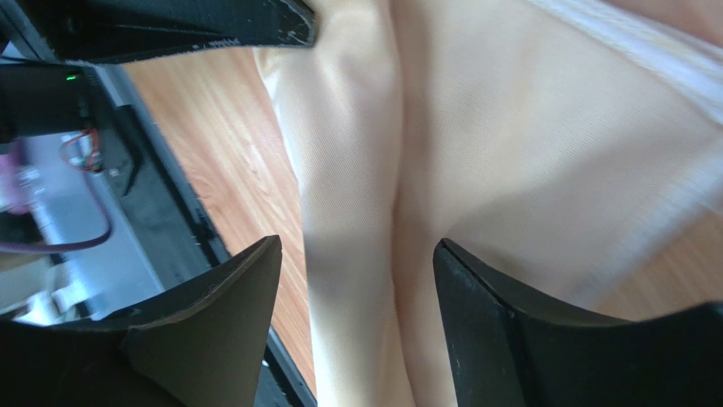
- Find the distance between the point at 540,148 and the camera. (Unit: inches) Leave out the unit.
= 4.8
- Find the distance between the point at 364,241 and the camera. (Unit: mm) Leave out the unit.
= 134
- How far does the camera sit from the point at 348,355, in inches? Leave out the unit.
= 5.6
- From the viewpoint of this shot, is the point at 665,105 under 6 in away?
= Yes.
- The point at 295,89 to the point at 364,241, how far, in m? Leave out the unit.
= 0.060
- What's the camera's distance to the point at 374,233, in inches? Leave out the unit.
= 5.3
